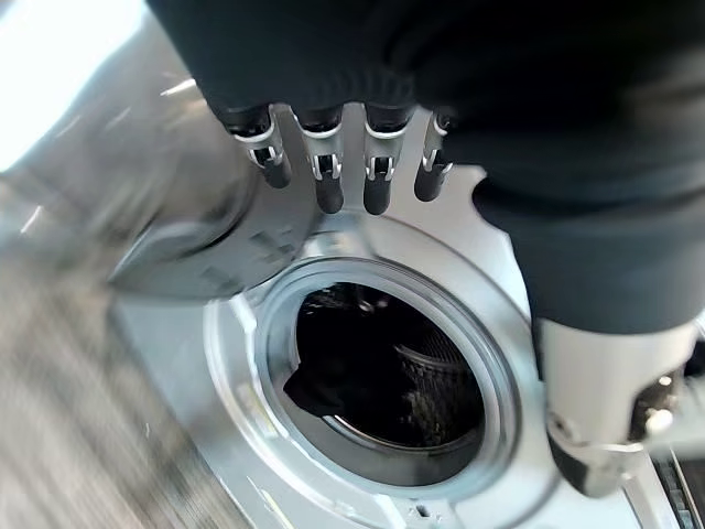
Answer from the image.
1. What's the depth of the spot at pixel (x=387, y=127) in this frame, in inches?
approximately 4.5 in
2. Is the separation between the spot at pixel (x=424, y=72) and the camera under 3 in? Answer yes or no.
yes
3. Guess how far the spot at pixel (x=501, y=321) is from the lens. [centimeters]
approximately 31.5 cm
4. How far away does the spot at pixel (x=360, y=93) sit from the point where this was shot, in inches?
approximately 2.9 in
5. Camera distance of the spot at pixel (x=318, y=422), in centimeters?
approximately 53.0 cm
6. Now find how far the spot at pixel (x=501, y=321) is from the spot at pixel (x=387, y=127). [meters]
approximately 0.249 m
